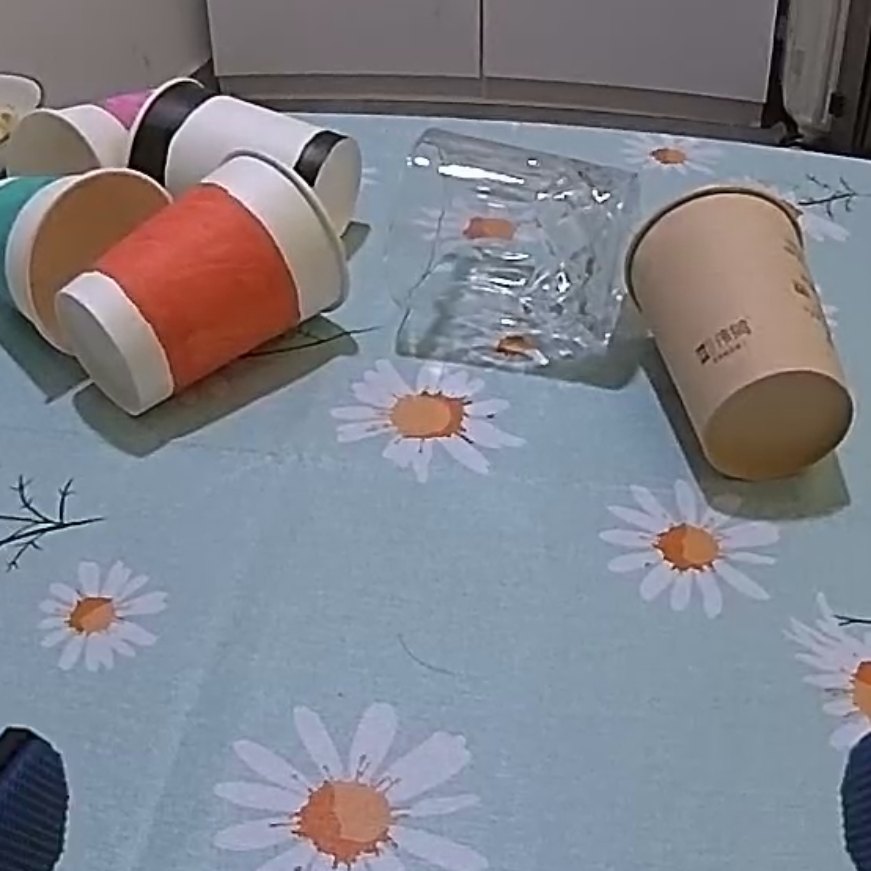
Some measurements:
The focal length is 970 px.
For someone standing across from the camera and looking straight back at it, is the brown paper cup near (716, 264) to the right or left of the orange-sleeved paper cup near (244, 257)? Left.
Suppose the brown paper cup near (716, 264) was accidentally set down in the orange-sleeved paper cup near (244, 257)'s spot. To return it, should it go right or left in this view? Right.
